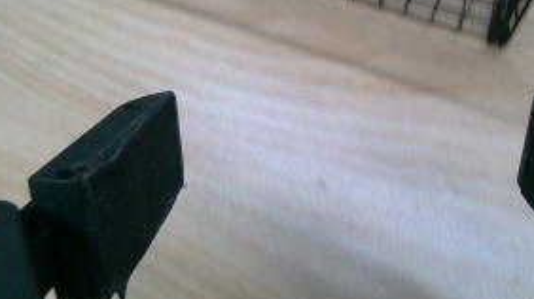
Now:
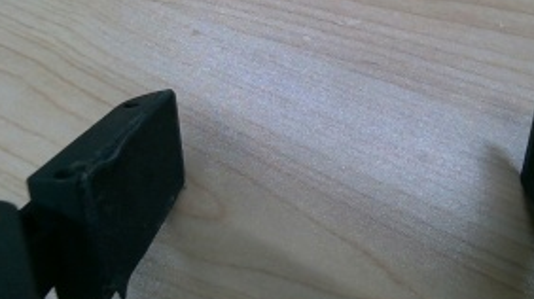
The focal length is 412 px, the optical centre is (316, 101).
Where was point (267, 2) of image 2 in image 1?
[266, 163]
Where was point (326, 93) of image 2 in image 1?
[311, 251]
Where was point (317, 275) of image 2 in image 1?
out of view
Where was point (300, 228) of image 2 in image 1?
out of view
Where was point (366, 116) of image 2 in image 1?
[343, 273]
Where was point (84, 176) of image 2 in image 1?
on the gripper
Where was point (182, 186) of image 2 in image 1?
on the gripper
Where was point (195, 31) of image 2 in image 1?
[205, 189]
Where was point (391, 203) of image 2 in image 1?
out of view
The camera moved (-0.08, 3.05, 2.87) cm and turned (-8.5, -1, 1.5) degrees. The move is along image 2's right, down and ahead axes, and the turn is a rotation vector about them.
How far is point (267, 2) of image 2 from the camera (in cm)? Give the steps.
Match in image 1: (266, 163)
Lens distortion: small
With the camera's turn undone = (266, 163) rotated by (8.5, 1, -1.5) degrees = (275, 103)
Shift in y = 103 − 2 = 101 px
Pixels from centre = 103 − 101 = 2 px
Depth = (focal length × move down − pixels from centre × move ahead) / shift = (412 × 3.05 − 2 × 2.87) / 101 = (1256.6 − 5.74) / 101 = 1250.86 / 101 = 12.4 cm
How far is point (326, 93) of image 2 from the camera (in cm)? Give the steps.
Match in image 1: (311, 251)
Lens distortion: small
With the camera's turn undone = (311, 251) rotated by (8.5, 1, -1.5) degrees = (321, 185)
Shift in y = 185 − 93 = 92 px
Pixels from centre = 185 − 101 = 84 px
Depth = (focal length × move down − pixels from centre × move ahead) / shift = (412 × 3.05 − 84 × 2.87) / 92 = (1256.6 − 241.08) / 92 = 1015.52 / 92 = 11.0 cm
